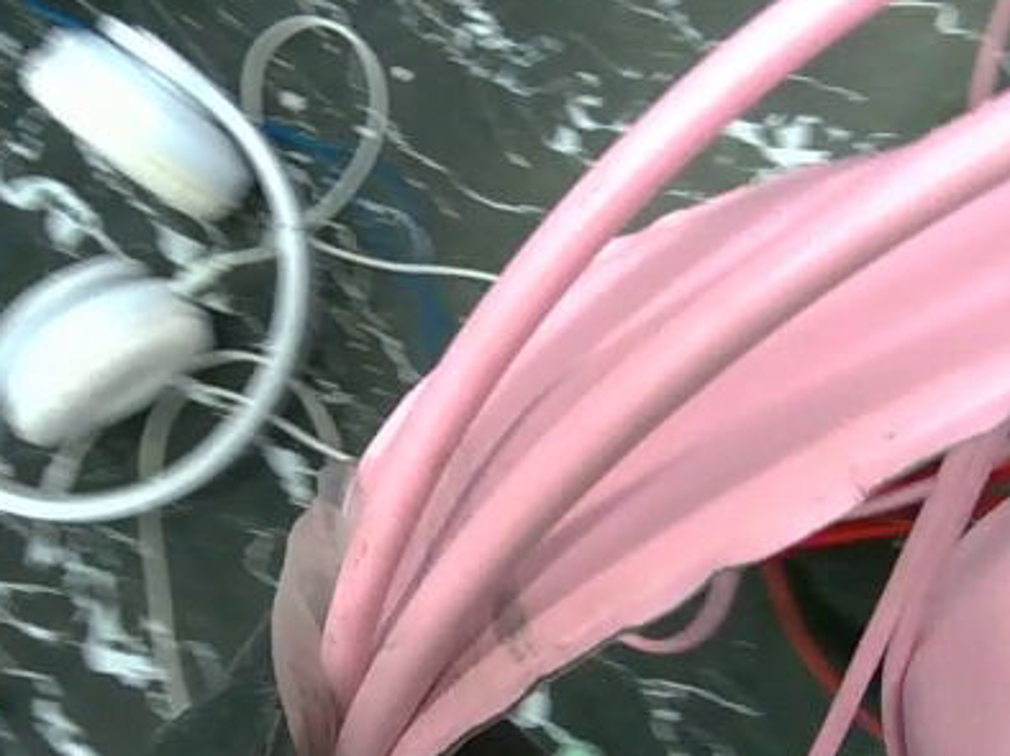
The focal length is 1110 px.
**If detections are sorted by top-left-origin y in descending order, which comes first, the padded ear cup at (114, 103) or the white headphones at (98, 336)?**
the white headphones

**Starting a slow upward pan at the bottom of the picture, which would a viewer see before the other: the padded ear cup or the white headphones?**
the white headphones

